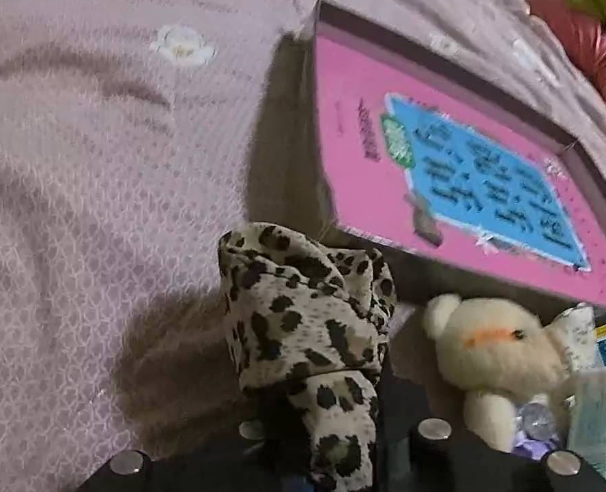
**Work out how far point x=595, y=38 is from the camera's viewpoint. Tell me briefly.**
It's 30.5in away.

**What depth would a depth sensor at the camera report for point x=168, y=33? Tell me briefly.**
The camera is 7.8in from point x=168, y=33.

**How far is point x=87, y=134 to point x=401, y=248? Tell me briefly.**
Straight line: 5.1in.

**Which is farther from the spot the photo was taken from, point x=142, y=407 or point x=222, y=144? Tell me briefly.**
The more distant is point x=222, y=144.

